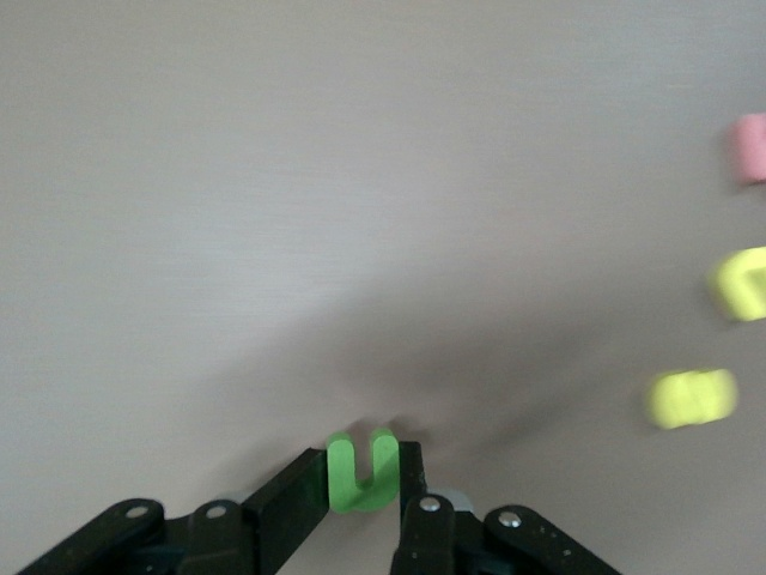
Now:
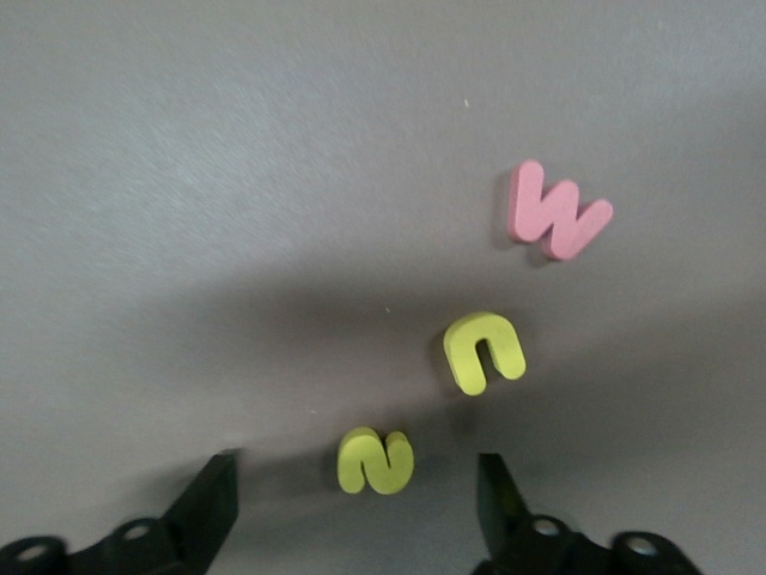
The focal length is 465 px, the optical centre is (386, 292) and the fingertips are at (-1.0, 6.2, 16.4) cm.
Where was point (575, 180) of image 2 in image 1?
out of view
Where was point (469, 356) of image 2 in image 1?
[742, 288]
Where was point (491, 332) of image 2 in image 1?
[756, 263]
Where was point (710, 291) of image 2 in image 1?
out of view
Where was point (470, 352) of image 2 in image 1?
[741, 285]
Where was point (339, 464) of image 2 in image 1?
[658, 406]
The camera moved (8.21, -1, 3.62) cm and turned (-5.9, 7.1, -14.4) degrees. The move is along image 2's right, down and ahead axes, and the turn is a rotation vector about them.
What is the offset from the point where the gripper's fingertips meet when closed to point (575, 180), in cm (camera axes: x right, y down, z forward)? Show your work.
Match in image 1: out of view, so can't triangulate
Estimated depth: about 15.7 cm
Right of the camera = (x - centre x) * depth / focal length = (575 - 386) * 15.7 / 465 = 6.4 cm
Down from the camera = (y - centre y) * depth / focal length = (180 - 292) * 15.7 / 465 = -3.8 cm
From the fingertips = (right, down, depth) - fingertips = (6.4, -3.8, 15.7) - (-1.0, 6.2, 16.4) = (7.4, -10.0, -0.7) cm
Is that point where the fingertips would close? no
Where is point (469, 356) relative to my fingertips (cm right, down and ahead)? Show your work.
Match in image 1: (742, 288)
Lens distortion: small
Corrected for the turn = (742, 288) rotated by (5.9, -7.1, 14.4) degrees = (654, 317)
Parallax in x = 654 - 469 = 185 px
Pixels from centre = 654 - 386 = 268 px
Depth = (focal length * move right - pixels from centre * move ahead) / parallax = (465 * 8.21 - 268 * 3.62) / 185 = (3817.65 - 970.16) / 185 = 2847.49 / 185 = 15.4 cm
Right of the camera = (x - centre x) * depth / focal length = (469 - 386) * 15.4 / 465 = 2.7 cm
Down from the camera = (y - centre y) * depth / focal length = (356 - 292) * 15.4 / 465 = 2.1 cm
From the fingertips = (right, down, depth) - fingertips = (2.7, 2.1, 15.4) - (-1.0, 6.2, 16.4) = (3.7, -4.1, -1.0) cm
Is that point where the fingertips would close? no
